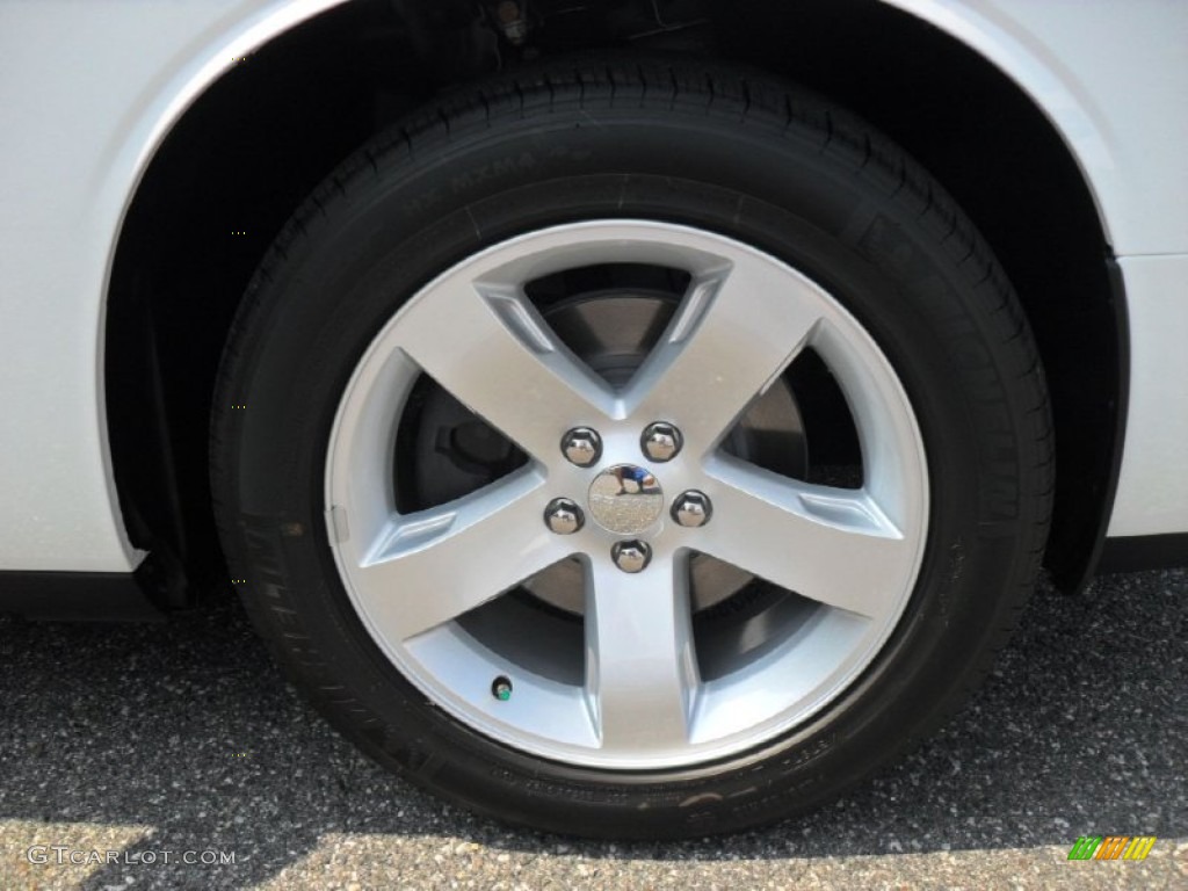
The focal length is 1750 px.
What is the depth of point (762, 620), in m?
1.62
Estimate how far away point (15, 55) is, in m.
1.35
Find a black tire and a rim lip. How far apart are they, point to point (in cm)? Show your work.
Black tire: at (687, 181), depth ≈ 137.9 cm
Rim lip: at (537, 475), depth ≈ 150.7 cm
Gap in the image plane ≈ 26.4 cm
Depth gap = 150.7 − 137.9 = 12.8 cm
Straight-line distance = √(gap in the image plane² + depth gap²) = √(26.4² + 12.8²) = 29.3 cm
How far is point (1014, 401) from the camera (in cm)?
141.8
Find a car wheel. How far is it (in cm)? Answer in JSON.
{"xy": [635, 449], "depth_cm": 148.4}
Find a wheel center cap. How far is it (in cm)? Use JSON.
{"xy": [627, 499], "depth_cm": 149.1}
